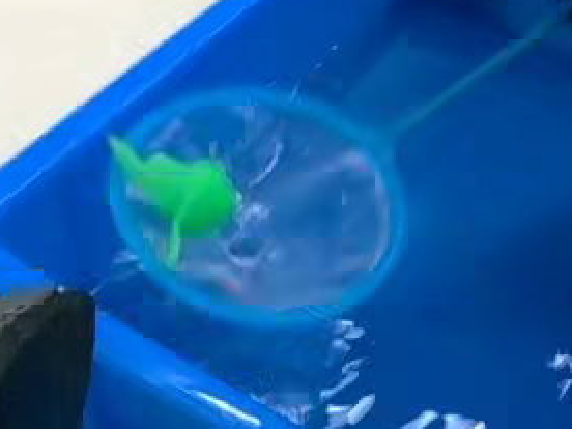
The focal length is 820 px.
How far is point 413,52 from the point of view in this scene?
372 mm

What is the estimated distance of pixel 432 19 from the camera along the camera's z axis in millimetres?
386

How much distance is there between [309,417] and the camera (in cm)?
23.6

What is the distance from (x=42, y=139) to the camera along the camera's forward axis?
0.678ft

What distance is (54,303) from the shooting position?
3.50 inches

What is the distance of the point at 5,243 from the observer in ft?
0.644
